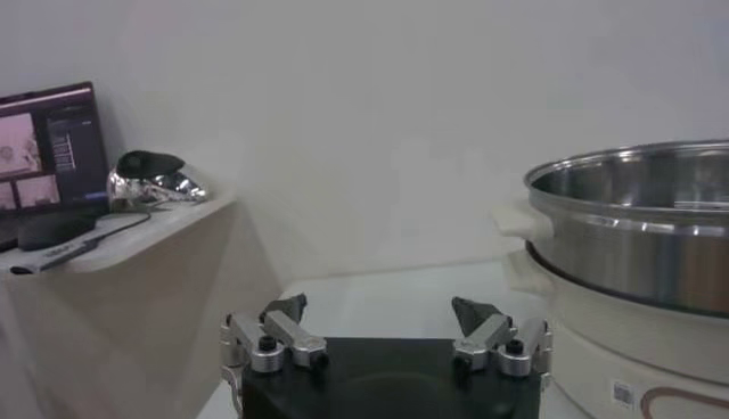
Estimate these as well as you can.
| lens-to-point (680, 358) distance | 0.266 meters. |
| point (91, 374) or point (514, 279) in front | Point (514, 279). |
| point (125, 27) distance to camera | 0.715 meters. |
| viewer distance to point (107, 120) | 0.762 meters. |
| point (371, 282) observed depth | 0.717 meters. |
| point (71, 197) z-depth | 0.765 meters. |
